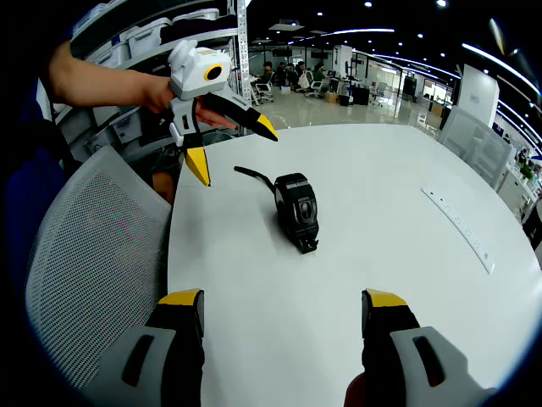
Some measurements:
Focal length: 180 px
Which has the larger distance to the camera, the point at <163, 272> or the point at <211, 68>?
Answer: the point at <163, 272>
Tell me the distance from the viewpoint to the point at <172, 140>.
Answer: 34.6 inches
Range to the point at <280, 285>?
Answer: 8.8 inches
Now determine: the point at <359, 339> or the point at <390, 114>, which is farther from the camera?
Answer: the point at <390, 114>
Find the distance between the point at <294, 341> and the camera.
Answer: 6.6 inches
